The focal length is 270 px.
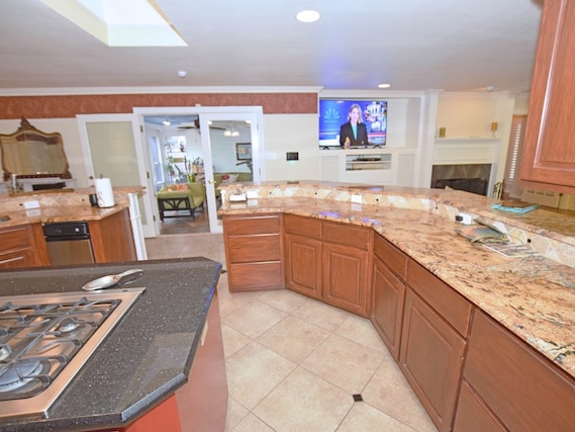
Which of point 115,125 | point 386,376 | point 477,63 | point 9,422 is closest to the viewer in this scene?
point 9,422

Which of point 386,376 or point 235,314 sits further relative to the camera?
point 235,314

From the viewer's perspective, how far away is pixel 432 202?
2267mm

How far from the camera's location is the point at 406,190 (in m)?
2.58

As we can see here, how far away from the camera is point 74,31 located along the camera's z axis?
2.34 meters

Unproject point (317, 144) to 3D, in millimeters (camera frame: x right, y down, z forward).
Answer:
(548, -1281, 4877)

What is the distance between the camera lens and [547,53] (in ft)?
3.45

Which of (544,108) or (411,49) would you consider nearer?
(544,108)

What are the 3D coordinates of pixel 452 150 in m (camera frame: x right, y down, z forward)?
(3.28, -1.31, 5.33)

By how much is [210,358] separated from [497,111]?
666 centimetres

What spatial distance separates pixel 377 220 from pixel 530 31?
7.40ft

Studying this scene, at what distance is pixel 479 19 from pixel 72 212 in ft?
12.8

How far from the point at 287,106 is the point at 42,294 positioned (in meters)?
4.29

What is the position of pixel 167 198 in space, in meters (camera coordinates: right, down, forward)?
(-2.54, -0.37, 5.91)

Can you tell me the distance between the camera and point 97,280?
3.56 ft

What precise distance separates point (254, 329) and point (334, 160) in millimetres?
3665

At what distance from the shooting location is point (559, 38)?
1.01 m

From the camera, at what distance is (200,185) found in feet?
20.4

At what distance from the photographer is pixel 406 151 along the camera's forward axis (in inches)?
208

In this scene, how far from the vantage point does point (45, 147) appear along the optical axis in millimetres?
4426

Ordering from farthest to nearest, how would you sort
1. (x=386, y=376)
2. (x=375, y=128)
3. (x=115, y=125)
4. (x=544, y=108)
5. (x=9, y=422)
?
(x=375, y=128) → (x=115, y=125) → (x=386, y=376) → (x=544, y=108) → (x=9, y=422)

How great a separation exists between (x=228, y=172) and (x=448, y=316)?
4.62m

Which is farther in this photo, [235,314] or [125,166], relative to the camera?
[125,166]
